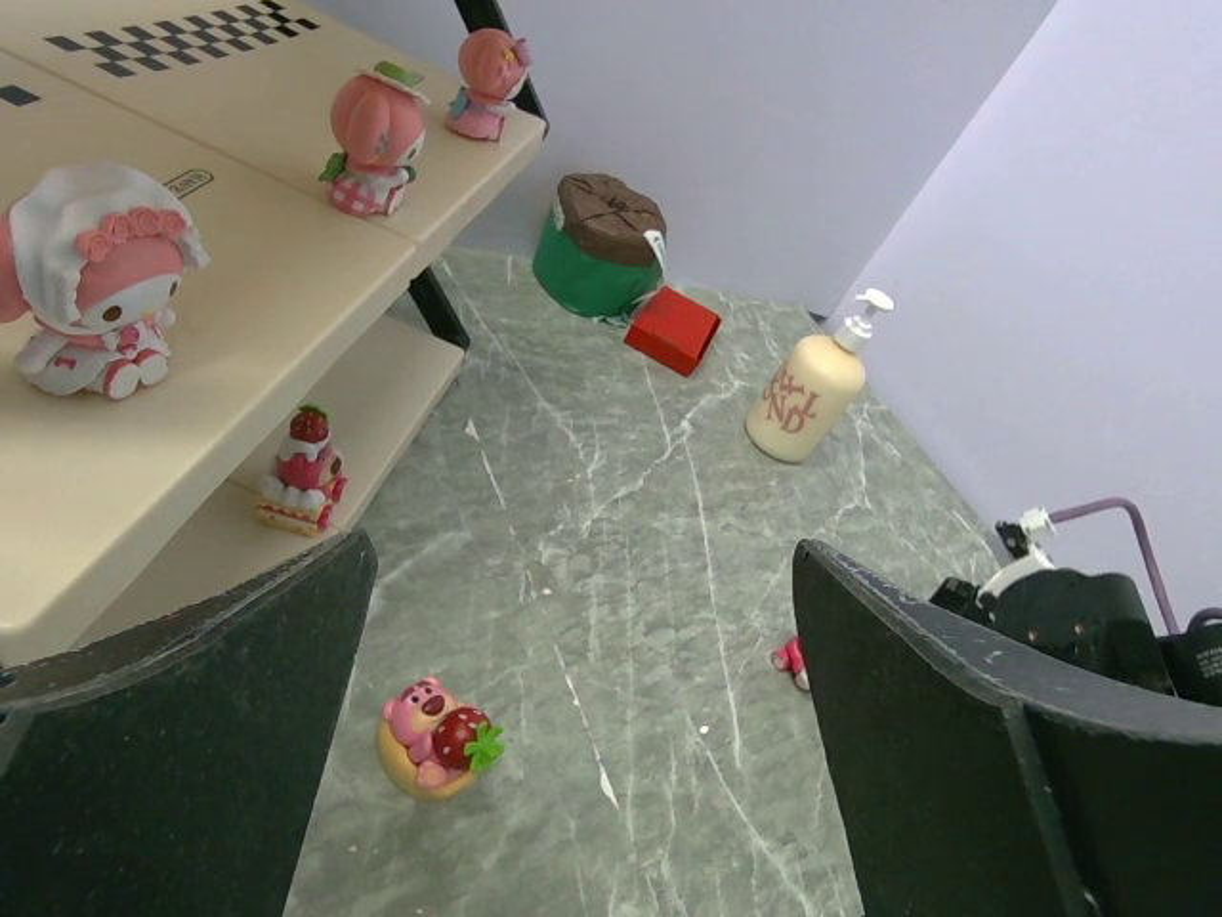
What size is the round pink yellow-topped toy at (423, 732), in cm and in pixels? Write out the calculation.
Physical size ≈ 6.1 cm
Edge pixels: (391, 700), (472, 781)
Size in pixels = √((472 − 391)² + (781 − 700)²) = 115 px
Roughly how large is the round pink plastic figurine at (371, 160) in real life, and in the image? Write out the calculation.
Physical size ≈ 6.4 cm
Edge pixels: (362, 216), (388, 62)
Size in pixels = √((388 − 362)² + (216 − 62)²) = 156 px
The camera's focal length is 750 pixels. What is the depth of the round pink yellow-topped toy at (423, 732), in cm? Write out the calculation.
Depth = focal length × physical size / size in pixels = 750 × 6.1 / 115 = 39.8 cm
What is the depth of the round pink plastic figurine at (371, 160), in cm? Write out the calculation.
Depth = focal length × physical size / size in pixels = 750 × 6.4 / 156 = 30.8 cm
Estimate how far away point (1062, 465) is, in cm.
84.1
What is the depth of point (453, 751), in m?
0.38
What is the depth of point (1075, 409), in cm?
82.7
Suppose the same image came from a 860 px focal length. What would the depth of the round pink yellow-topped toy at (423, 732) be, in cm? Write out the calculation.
Depth = focal length × physical size / size in pixels = 860 × 6.1 / 115 = 45.6 cm
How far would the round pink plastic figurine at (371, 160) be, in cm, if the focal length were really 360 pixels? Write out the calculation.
Depth = focal length × physical size / size in pixels = 360 × 6.4 / 156 = 14.8 cm
